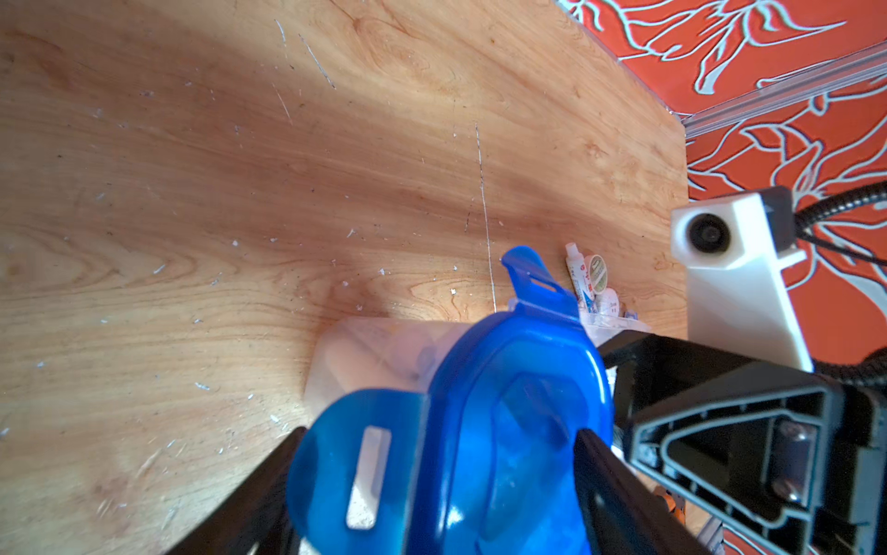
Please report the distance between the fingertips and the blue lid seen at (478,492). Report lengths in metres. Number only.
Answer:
0.019
